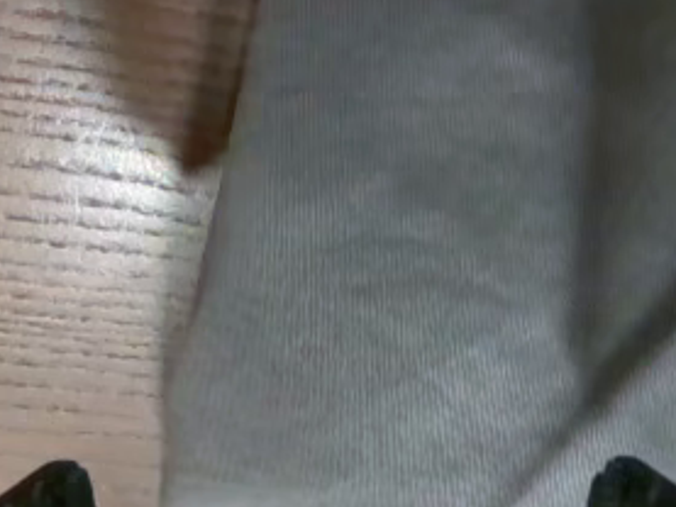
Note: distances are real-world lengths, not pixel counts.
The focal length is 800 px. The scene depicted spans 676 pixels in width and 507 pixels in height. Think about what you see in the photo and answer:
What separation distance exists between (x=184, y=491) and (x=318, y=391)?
39 millimetres

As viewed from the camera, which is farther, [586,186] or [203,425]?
[203,425]

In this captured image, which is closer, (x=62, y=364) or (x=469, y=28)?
(x=469, y=28)

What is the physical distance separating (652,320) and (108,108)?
10.5cm

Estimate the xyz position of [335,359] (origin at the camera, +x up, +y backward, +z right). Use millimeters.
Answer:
(-20, -151, 0)

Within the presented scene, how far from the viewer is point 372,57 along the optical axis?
12.1cm

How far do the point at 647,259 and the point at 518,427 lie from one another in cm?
4.3

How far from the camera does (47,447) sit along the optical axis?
162 millimetres

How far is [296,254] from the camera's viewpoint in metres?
0.138

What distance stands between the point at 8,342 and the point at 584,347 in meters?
0.108

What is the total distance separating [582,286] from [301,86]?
0.065 metres

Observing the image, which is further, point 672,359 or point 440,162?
point 672,359

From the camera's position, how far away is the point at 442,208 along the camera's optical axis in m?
0.137

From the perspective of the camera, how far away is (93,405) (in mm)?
157

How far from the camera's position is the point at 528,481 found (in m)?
0.167

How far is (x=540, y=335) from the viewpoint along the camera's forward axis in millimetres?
152

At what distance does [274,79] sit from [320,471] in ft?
0.271

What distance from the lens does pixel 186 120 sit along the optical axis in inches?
4.94

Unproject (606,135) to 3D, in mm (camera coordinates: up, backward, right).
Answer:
(20, -131, 45)

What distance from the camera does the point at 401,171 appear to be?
0.132 metres

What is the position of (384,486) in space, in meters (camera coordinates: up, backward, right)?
(-0.048, -0.166, 0.010)
